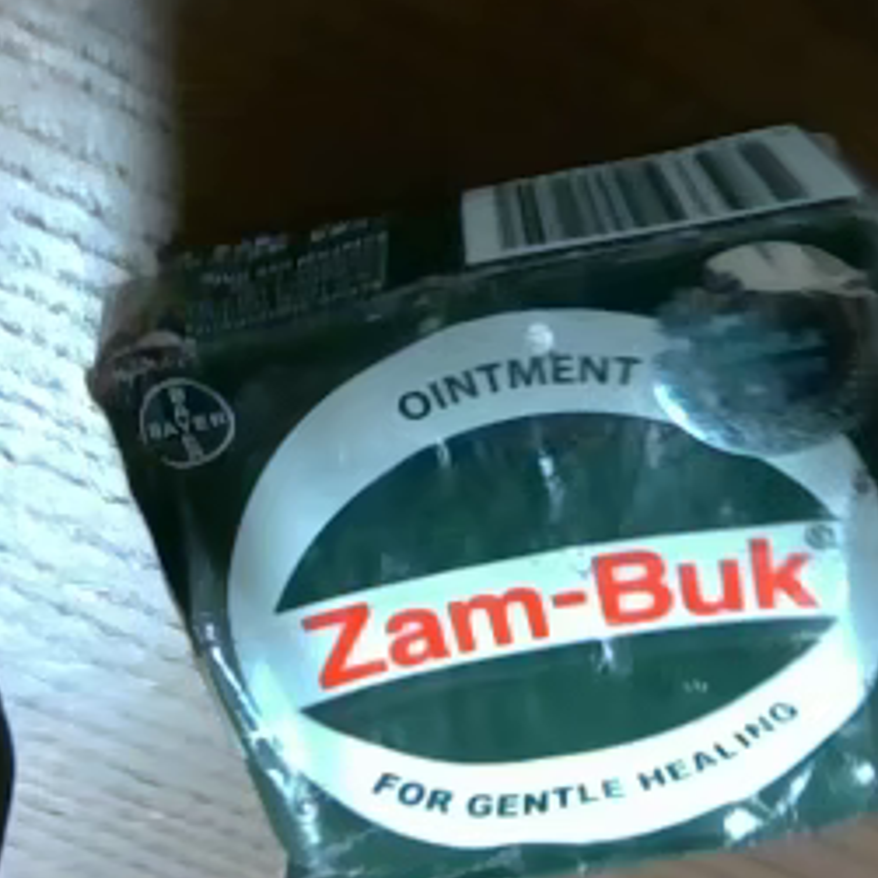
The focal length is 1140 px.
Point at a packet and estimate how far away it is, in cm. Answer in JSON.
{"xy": [515, 425], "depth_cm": 8.6}
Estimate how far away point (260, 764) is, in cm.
9.7
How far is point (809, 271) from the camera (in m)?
0.083
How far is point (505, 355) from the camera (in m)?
0.085
